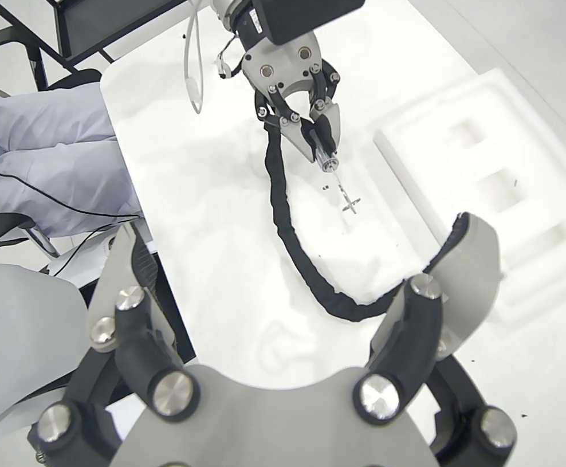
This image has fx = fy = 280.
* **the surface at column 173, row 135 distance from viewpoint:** 486 mm
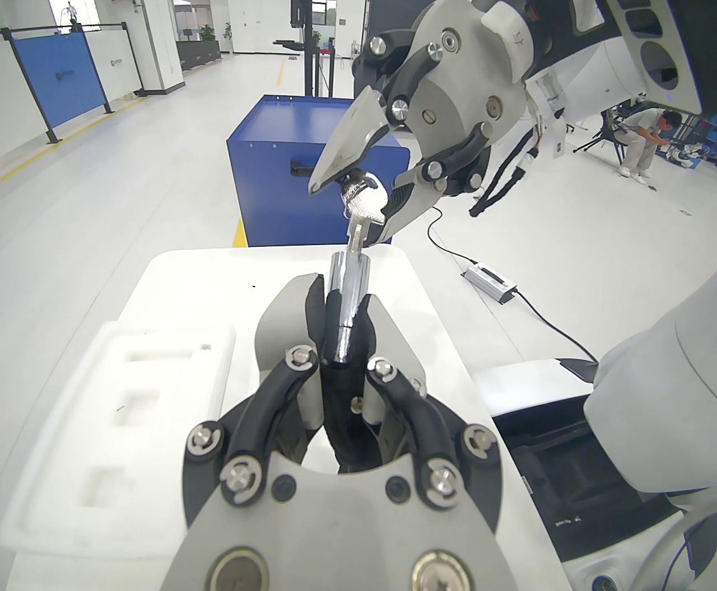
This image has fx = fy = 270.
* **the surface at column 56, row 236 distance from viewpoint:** 1619 mm
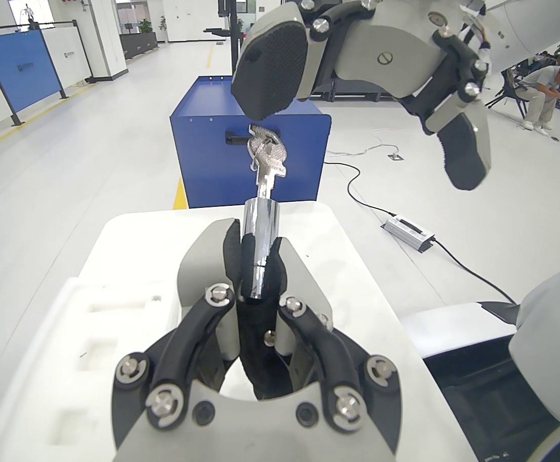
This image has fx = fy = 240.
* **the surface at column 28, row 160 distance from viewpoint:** 2113 mm
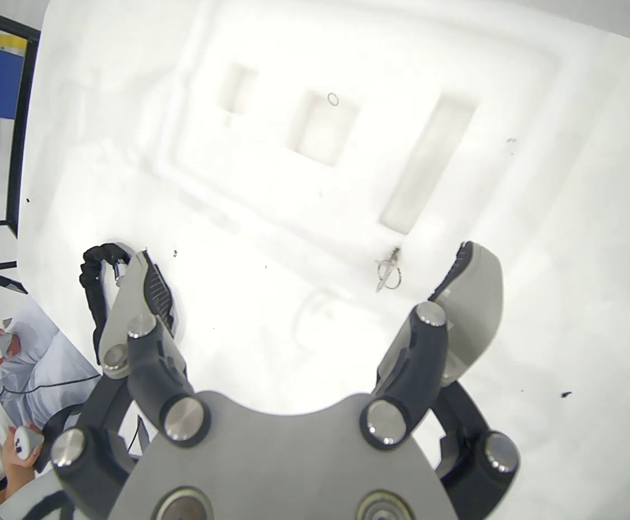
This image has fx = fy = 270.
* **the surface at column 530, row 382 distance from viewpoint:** 211 mm
